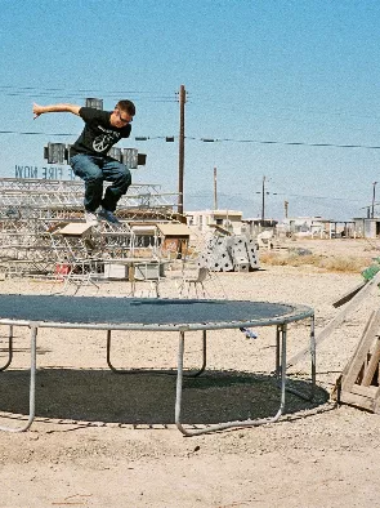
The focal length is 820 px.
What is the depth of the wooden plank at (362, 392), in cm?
857.8
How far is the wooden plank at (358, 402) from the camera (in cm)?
861.7
